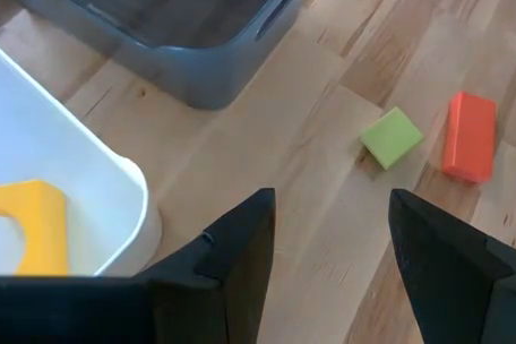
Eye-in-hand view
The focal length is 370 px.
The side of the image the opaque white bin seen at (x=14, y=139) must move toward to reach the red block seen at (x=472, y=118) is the right.
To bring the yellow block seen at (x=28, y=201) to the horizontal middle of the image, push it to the right.
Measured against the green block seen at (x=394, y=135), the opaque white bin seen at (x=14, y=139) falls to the left in the image.
